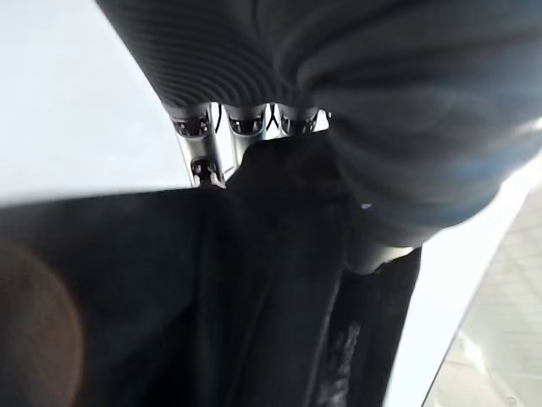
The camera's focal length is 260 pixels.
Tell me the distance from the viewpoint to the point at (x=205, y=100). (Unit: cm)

About 8.7 centimetres.

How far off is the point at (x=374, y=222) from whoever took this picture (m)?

Maybe 0.069 metres.

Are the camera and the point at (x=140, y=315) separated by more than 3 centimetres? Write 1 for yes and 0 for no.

1

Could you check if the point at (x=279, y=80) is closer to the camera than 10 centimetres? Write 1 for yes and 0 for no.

1

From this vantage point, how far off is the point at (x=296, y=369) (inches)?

Close to 2.9 inches.

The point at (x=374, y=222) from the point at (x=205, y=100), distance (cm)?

They're about 6.6 centimetres apart.

